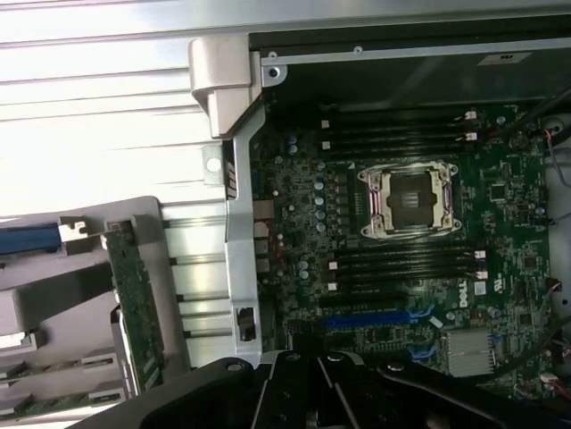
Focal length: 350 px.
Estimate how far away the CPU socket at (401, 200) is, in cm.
35.4
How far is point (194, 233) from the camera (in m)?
0.371
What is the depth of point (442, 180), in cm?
35.1
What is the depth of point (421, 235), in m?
0.353
